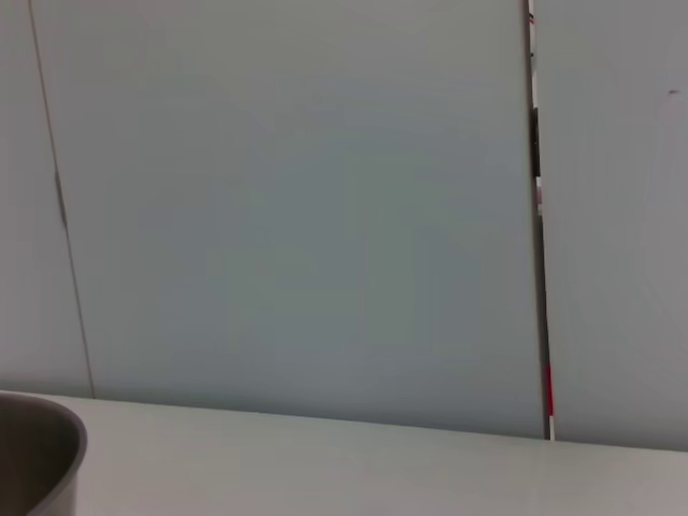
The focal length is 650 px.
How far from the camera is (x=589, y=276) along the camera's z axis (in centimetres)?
40.9

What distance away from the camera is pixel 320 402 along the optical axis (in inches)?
20.00

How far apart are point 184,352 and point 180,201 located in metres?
0.128

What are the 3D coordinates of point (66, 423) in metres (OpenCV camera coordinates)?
(-0.118, 0.068, 0.272)

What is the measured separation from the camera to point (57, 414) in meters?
0.278

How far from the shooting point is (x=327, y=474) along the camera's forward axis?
40.8cm

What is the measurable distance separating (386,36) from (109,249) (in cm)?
29.8

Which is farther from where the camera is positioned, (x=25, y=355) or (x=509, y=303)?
(x=25, y=355)

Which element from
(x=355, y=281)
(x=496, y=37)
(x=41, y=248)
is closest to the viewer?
(x=496, y=37)

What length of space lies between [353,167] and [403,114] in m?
0.051

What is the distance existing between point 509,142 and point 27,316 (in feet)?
1.529

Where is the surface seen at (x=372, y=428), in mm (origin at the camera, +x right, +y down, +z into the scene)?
(16, 122, 472)

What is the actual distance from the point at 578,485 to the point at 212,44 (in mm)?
382

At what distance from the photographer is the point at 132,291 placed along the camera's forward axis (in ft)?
1.831

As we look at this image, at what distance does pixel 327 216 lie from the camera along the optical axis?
18.58 inches

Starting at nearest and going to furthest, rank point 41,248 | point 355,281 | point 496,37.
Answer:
point 496,37
point 355,281
point 41,248

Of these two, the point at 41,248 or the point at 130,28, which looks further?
the point at 41,248

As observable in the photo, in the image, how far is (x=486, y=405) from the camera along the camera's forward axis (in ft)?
1.494

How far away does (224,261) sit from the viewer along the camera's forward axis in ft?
1.690

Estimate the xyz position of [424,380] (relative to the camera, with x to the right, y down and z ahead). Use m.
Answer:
(0.053, 0.087, 0.470)

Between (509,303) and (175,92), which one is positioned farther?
(175,92)

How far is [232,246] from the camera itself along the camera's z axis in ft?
1.670

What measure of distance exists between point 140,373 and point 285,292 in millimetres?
170
